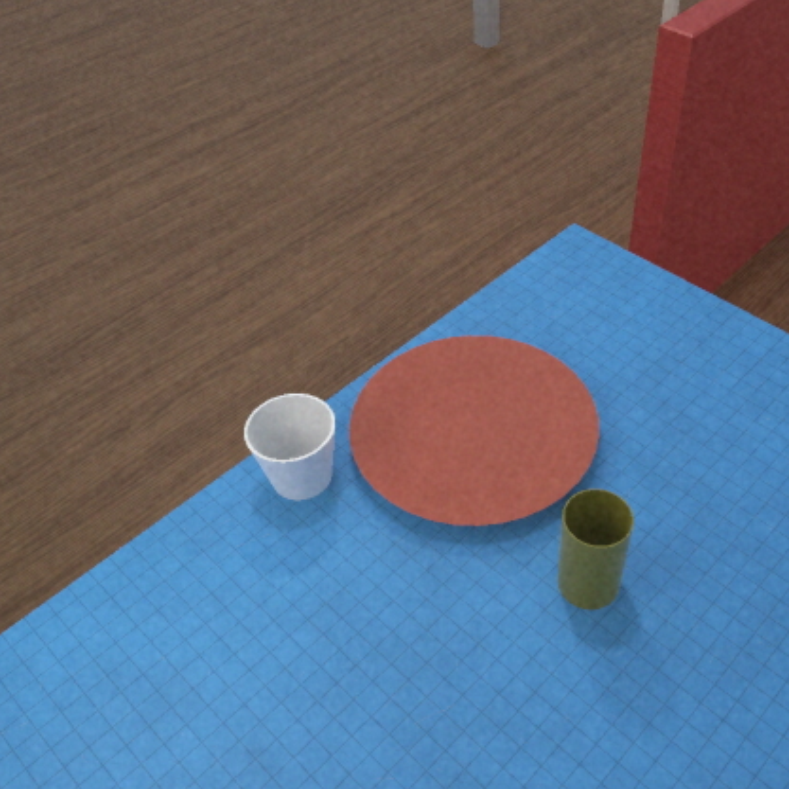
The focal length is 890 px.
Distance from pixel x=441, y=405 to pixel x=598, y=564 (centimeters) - 29.5 centimeters
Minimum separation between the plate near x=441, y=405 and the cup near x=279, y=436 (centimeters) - 2.0 centimeters
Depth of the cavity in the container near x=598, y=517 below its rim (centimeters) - 9.8 centimeters
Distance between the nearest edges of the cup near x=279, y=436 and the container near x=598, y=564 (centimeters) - 23.7 centimeters
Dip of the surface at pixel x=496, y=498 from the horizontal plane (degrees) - 19°
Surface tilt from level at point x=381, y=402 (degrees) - 21°
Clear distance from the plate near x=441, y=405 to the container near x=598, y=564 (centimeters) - 4.8 centimeters
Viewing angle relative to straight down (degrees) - 43°
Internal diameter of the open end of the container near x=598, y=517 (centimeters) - 5.7 centimeters
